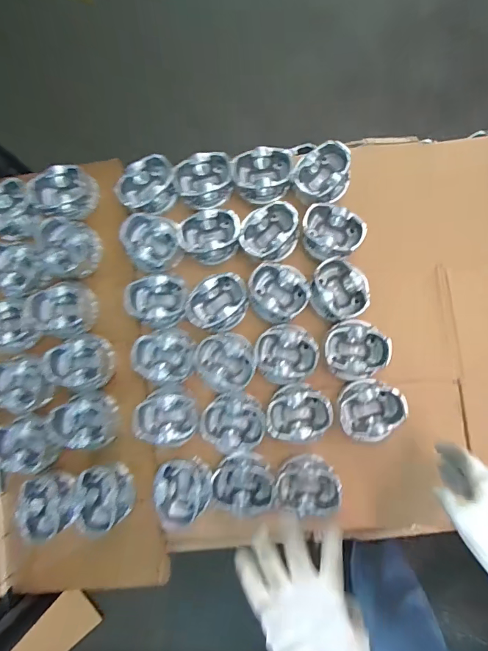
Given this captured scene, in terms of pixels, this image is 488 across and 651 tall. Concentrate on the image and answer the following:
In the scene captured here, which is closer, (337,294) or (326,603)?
(326,603)

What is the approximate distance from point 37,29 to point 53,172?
25.2cm

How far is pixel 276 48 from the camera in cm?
96.0

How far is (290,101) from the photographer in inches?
38.84

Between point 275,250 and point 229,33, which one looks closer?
point 275,250

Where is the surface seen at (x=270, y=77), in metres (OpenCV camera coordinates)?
(0.063, -0.583, 0.969)

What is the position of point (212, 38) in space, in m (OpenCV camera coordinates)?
(-0.069, -0.638, 0.917)

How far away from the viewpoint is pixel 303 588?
0.41 meters

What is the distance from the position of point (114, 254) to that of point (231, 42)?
0.62 m

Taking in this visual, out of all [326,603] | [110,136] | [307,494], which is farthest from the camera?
[110,136]

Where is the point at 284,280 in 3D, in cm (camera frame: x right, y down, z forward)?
(5.4, -6.1, 55.7)

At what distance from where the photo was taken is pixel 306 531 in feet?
1.75

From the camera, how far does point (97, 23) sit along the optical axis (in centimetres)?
75.4

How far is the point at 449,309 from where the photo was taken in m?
0.59

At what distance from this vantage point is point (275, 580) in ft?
1.40

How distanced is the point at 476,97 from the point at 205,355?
89.6 centimetres

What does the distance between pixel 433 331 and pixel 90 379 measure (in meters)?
0.50

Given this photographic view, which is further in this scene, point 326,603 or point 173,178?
point 173,178

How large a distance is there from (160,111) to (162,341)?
57.9 cm

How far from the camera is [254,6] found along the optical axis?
36.45 inches

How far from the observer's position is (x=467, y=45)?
91.9 centimetres

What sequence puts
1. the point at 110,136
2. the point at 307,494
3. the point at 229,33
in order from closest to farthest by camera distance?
the point at 307,494, the point at 110,136, the point at 229,33

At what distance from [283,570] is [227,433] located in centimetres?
17.6
